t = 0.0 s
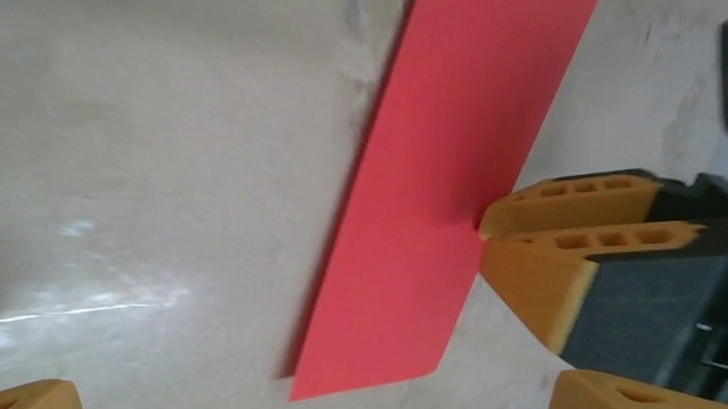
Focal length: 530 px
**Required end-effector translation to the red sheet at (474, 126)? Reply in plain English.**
Roughly 6.3 centimeters to the right, 0.9 centimeters up and 12.8 centimeters forward.

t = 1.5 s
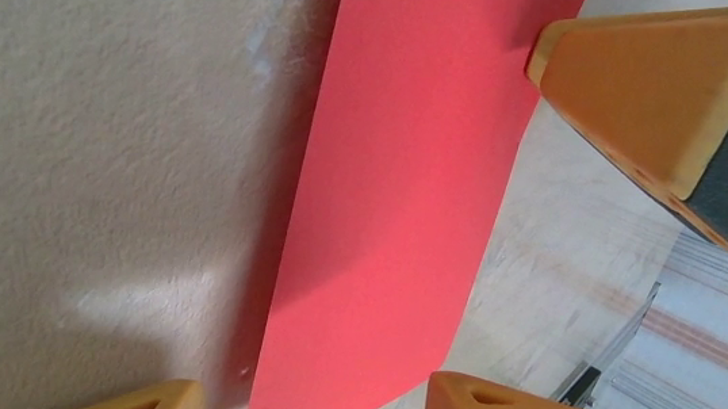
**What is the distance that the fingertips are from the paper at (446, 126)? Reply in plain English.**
Something like 6.8 centimeters.

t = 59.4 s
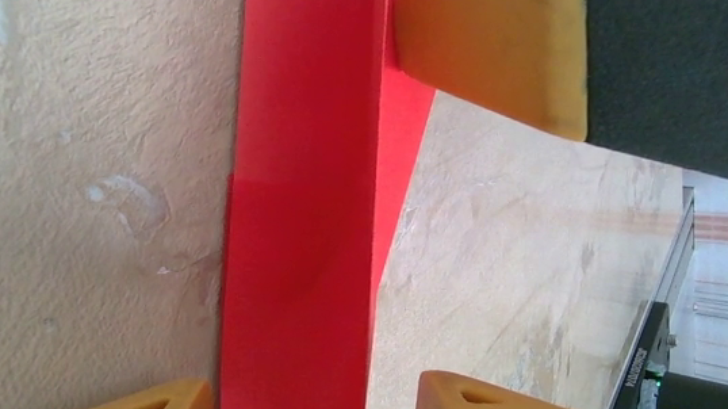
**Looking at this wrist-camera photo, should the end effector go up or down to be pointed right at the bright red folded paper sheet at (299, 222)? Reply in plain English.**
Go up to aim at the bright red folded paper sheet at (299, 222).

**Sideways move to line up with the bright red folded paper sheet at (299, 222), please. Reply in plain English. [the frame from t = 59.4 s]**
Just about 0.2 centimeters to the left.

